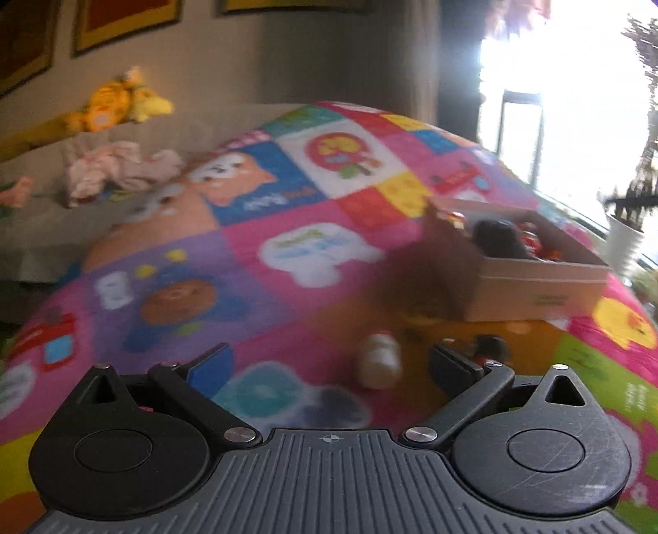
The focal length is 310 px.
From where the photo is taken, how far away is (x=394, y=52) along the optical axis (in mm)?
986

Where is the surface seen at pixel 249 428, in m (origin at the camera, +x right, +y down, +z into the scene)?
(-0.019, 0.037, 0.065)

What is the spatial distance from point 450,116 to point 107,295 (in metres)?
1.33

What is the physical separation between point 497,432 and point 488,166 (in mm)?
728

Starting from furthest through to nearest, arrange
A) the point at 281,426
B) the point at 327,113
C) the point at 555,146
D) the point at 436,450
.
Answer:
the point at 555,146 > the point at 327,113 > the point at 281,426 > the point at 436,450

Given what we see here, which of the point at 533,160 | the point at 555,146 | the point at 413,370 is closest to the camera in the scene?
the point at 413,370

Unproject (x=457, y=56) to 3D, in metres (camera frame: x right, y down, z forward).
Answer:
(0.537, -0.907, 0.989)

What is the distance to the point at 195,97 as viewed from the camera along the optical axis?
120.6 cm

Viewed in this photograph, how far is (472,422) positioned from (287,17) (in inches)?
64.31

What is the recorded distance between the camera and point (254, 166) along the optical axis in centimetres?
50.3

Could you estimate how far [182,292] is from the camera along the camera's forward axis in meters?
0.30

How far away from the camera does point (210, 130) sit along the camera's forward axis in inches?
43.55

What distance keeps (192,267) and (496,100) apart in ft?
12.06

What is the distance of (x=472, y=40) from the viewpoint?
95.2 cm

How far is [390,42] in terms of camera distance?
39.25 inches

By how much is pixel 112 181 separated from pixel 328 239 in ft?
3.12

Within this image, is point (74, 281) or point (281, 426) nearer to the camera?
point (281, 426)

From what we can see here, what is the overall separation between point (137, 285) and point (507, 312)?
39.2 cm

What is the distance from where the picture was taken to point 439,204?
40.8 cm

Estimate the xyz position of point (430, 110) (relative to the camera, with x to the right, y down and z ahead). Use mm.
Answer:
(389, -621, 1034)

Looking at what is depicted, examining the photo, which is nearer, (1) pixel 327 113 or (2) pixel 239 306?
(2) pixel 239 306

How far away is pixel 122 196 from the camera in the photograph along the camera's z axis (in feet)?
2.83

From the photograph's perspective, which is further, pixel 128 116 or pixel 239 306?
pixel 128 116
